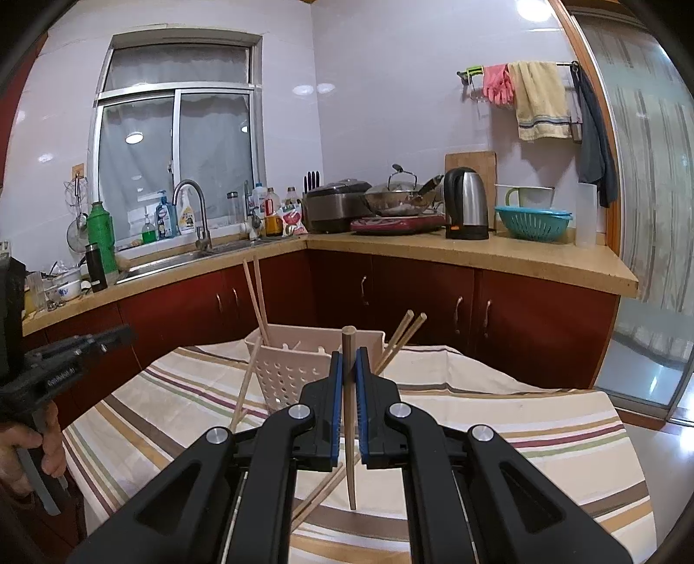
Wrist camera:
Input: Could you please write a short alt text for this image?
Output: A gripper holds a wooden stick over a cloth-covered table in a kitchen.
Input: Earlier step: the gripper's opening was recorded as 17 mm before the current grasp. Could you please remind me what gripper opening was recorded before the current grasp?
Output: 17 mm
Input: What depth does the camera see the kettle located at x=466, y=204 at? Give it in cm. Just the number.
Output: 72
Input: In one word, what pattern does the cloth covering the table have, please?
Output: Stripes
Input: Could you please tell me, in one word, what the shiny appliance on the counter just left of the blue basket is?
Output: Kettle
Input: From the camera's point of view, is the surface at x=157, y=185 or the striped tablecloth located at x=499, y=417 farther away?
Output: surface at x=157, y=185
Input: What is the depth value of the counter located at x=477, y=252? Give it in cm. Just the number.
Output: 58
